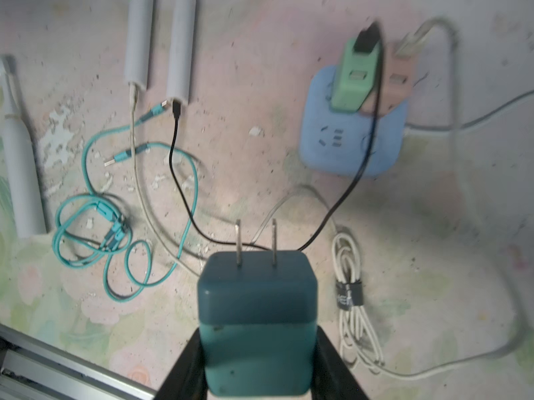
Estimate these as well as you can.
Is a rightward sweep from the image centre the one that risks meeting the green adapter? yes
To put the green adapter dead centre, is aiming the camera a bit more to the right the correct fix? yes
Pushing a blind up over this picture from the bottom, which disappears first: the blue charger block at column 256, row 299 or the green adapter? the blue charger block
